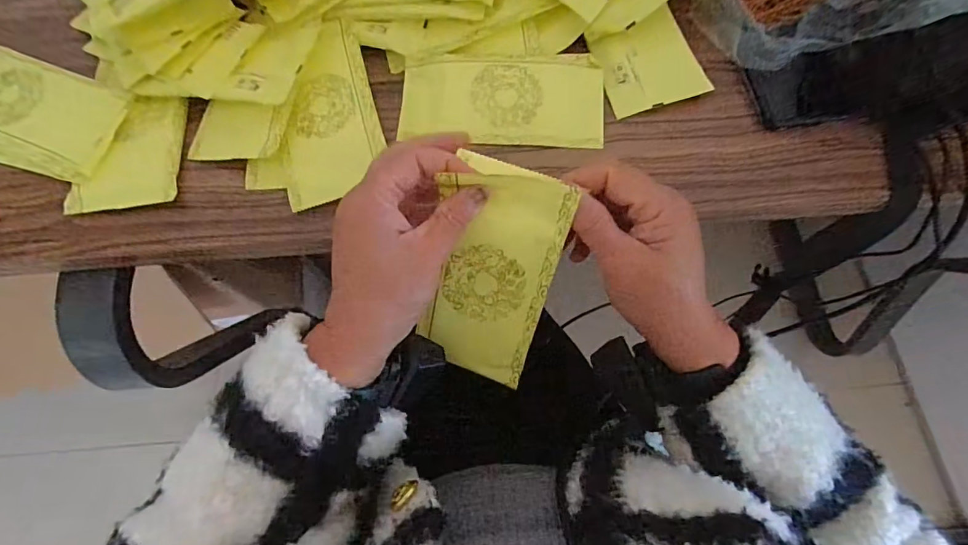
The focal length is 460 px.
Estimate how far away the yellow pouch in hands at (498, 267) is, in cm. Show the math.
Edge pixels: (517, 165), (451, 364)
True size ≈ 14.1 cm
Size in pixels = √((517 − 451)² + (364 − 165)²) = 210 px
Depth = focal length × true size / size in pixels = 460 × 14.1 / 210 = 30.9 cm
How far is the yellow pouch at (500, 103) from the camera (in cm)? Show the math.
Edge pixels: (401, 98), (604, 104)
True size ≈ 17.2 cm
Size in pixels = √((604 − 401)² + (104 − 98)²) = 203 px
Depth = focal length × true size / size in pixels = 460 × 17.2 / 203 = 39.0 cm
